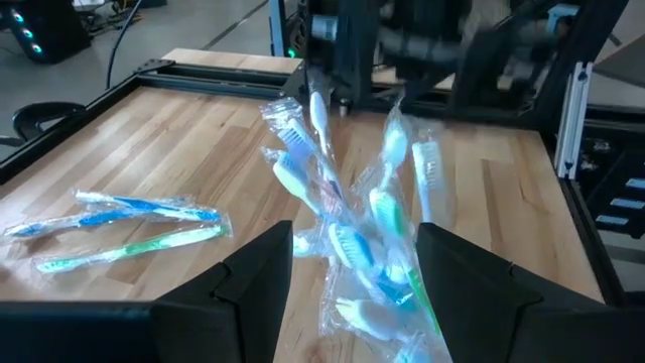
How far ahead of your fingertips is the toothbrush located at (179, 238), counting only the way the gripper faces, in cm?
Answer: approx. 22.5cm
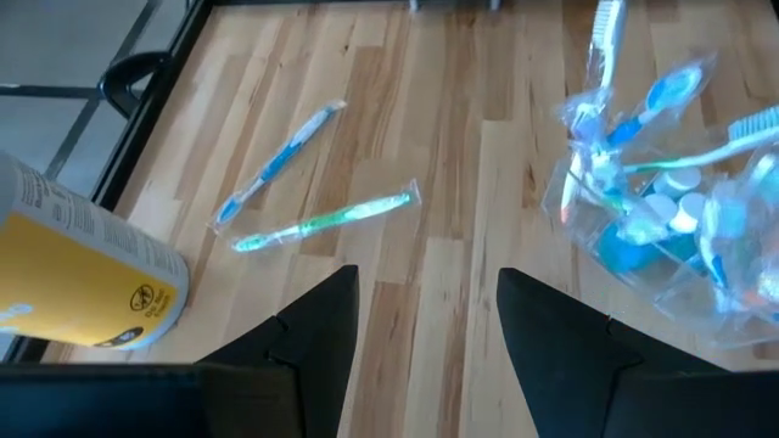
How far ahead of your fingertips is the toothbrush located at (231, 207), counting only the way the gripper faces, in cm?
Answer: approx. 31.0cm
